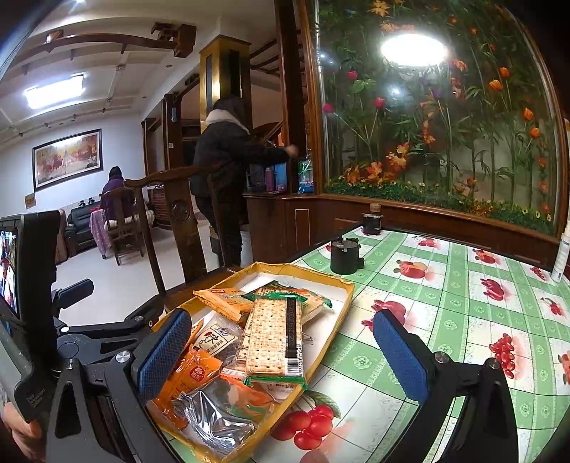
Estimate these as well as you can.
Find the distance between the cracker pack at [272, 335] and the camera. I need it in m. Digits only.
0.18
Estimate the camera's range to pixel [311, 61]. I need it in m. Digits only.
1.17
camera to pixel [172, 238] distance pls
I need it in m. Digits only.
3.22
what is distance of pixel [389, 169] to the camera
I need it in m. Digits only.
1.18
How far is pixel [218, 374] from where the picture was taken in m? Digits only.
0.18
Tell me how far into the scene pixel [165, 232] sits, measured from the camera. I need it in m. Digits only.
3.58
